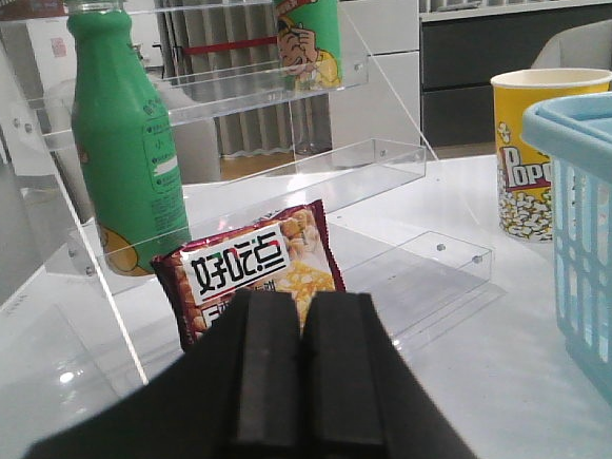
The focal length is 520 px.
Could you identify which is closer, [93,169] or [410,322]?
[93,169]

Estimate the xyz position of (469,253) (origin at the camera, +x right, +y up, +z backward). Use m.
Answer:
(0.181, -0.027, -0.577)

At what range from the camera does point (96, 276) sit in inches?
13.72

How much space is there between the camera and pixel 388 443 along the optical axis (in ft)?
0.228

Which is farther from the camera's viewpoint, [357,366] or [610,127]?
[610,127]

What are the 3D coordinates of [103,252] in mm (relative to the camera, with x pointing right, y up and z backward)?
(-150, -17, -385)

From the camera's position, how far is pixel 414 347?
43.8cm

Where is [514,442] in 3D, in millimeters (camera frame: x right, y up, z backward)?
(133, -135, -337)

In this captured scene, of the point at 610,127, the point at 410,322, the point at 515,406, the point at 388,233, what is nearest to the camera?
the point at 515,406

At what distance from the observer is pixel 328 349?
0.090 metres

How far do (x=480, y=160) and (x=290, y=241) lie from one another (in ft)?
2.005

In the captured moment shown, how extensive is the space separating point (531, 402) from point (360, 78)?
1.182 ft

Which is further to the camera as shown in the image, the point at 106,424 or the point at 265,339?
the point at 265,339

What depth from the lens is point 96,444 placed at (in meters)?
0.063

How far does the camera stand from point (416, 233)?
65.0cm

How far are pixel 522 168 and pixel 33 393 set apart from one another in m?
0.518

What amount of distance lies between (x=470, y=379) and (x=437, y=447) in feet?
1.154

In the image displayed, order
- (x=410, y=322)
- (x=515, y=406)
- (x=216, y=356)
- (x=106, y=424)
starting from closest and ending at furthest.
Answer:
(x=106, y=424) → (x=216, y=356) → (x=515, y=406) → (x=410, y=322)

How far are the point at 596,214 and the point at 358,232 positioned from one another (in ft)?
1.224

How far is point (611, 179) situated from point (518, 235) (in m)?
0.350

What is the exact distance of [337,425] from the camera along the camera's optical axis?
7.2 cm

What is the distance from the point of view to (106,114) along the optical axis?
1.108 ft

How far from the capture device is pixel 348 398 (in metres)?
0.078
